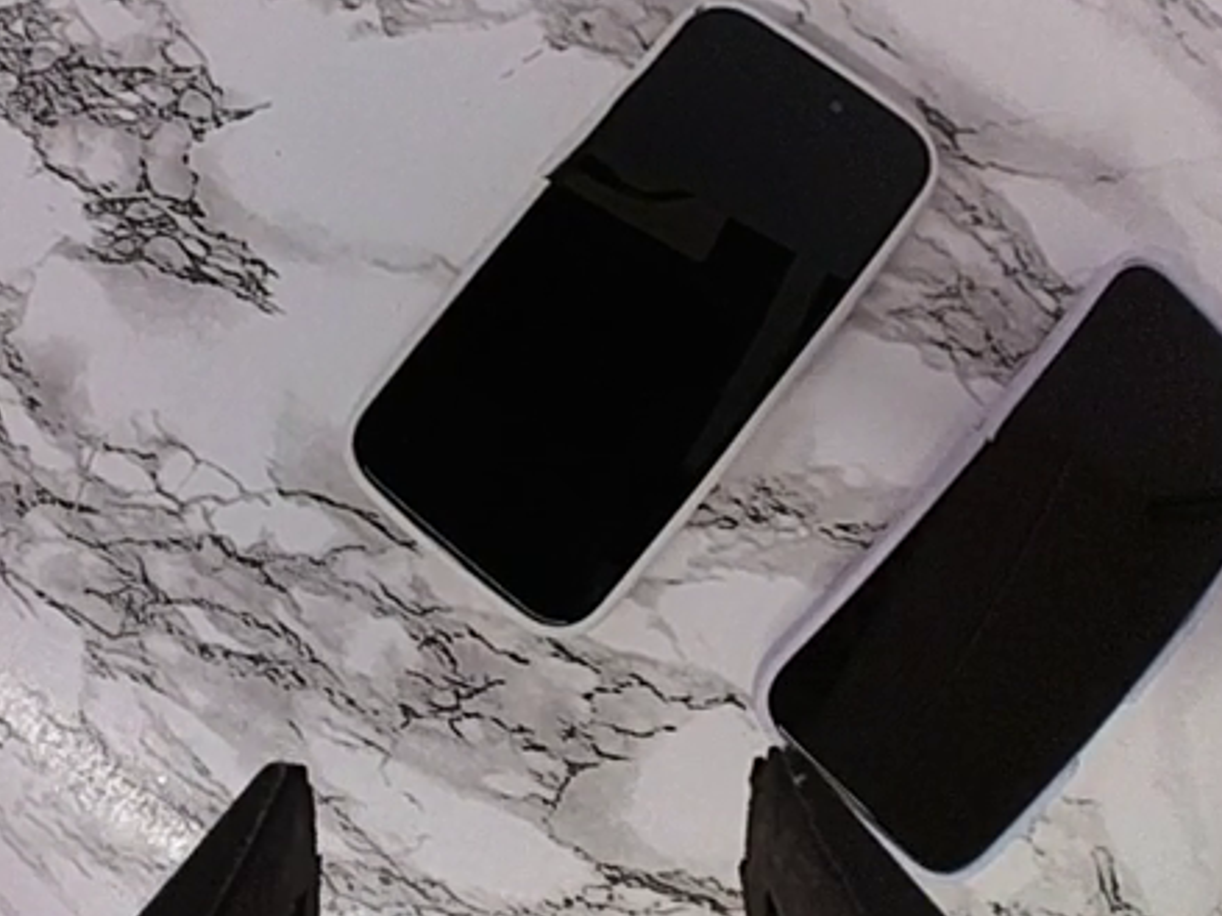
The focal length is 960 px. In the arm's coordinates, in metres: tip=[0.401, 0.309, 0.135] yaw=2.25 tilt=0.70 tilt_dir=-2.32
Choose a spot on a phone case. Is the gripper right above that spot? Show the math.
Phone case: at (956, 458)
Going straight down, the gripper lands at: (593, 671)
Error right in the image ≈ 0.084 m
Error up in the image ≈ 0.045 m
Image right, in the arm's axes = (cos(yaw), sin(yaw)) = (cos(2.25), sin(2.25)) = (-0.628, 0.778)
Image up, in the arm's axes = (-sin(yaw), cos(yaw)) = (-0.778, -0.628)
Move = error right × image right + error up × image up = 0.084 × (-0.628, 0.778) + 0.045 × (-0.778, -0.628) = (-0.088, 0.037) m
Target = tip + move = (0.401, 0.309) + (-0.088, 0.037) = (0.313, 0.346) m
Distance to move = √((-0.088)² + 0.037²) = 0.095 m
Lined up (within 0.02 m)? 0.095 ≥ 0.02, so no
